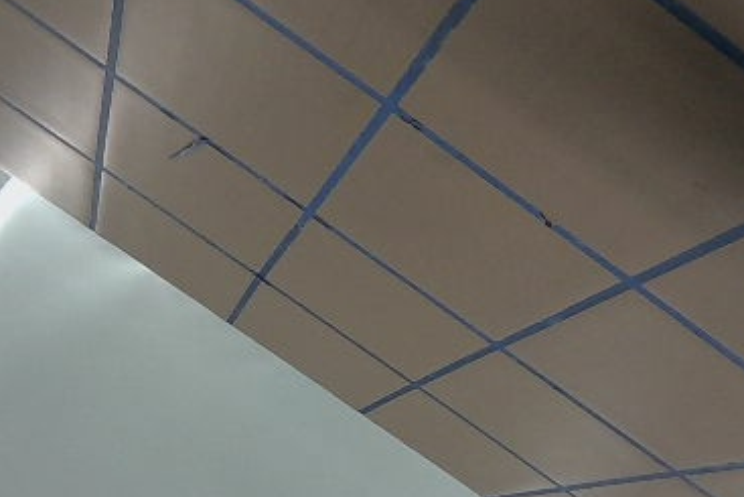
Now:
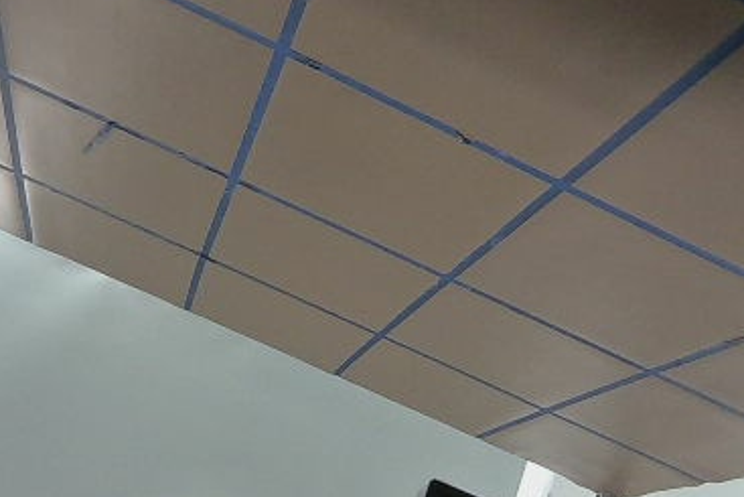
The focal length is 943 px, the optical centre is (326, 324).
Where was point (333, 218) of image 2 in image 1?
[398, 267]
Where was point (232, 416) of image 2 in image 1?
[243, 429]
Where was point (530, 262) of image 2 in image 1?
[582, 347]
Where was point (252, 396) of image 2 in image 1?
[266, 413]
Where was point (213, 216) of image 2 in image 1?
[280, 242]
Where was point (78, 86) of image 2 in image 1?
[180, 98]
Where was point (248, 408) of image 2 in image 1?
[260, 424]
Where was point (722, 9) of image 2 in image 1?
out of view
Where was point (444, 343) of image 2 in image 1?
[478, 405]
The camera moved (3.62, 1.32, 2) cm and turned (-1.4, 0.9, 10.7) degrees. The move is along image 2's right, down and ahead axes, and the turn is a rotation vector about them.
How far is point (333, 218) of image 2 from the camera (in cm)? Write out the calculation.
In image 1: (398, 267)
Lens distortion: small
Without the rotation = (398, 267) rotated by (1.4, -0.9, -10.7) degrees = (369, 233)
Disparity in x = 369 - 333 = 36 px
Pixels from centre = 369 - 326 = 43 px
Depth = (focal length × move right - pixels from centre × move ahead) / disparity = (943 × 3.62 - 43 × 2) / 36 = (3413.66 - 86) / 36 = 3327.66 / 36 = 92.4 cm
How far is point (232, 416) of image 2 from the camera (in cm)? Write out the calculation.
In image 1: (243, 429)
Lens distortion: small
Without the rotation = (243, 429) rotated by (1.4, -0.9, -10.7) degrees = (247, 421)
Disparity in x = 247 - 232 = 15 px
Pixels from centre = 247 - 326 = -79 px
Depth = (focal length × move right - pixels from centre × move ahead) / disparity = (943 × 3.62 - (-79) × 2) / 15 = (3413.66 - (-158)) / 15 = 3571.66 / 15 = 238.1 cm
